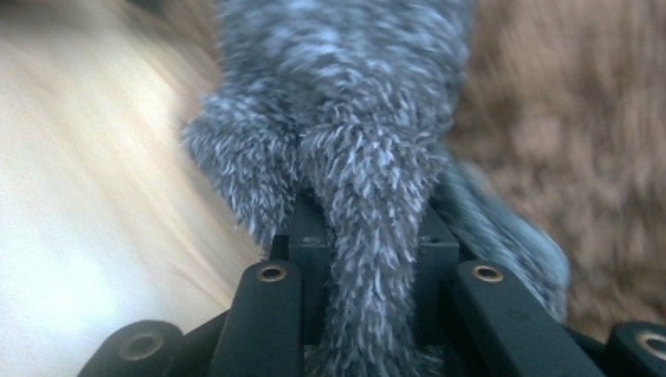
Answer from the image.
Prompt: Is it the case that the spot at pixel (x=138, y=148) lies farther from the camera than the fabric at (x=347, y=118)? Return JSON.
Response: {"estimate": true}

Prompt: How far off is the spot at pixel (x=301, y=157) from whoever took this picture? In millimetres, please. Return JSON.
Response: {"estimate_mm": 95}

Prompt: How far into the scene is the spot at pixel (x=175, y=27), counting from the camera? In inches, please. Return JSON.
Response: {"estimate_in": 9}

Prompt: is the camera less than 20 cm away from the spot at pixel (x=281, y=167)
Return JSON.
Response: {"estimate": true}

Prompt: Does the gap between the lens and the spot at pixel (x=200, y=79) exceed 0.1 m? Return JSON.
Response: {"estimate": true}

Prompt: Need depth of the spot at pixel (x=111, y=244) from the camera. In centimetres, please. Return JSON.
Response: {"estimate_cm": 18}

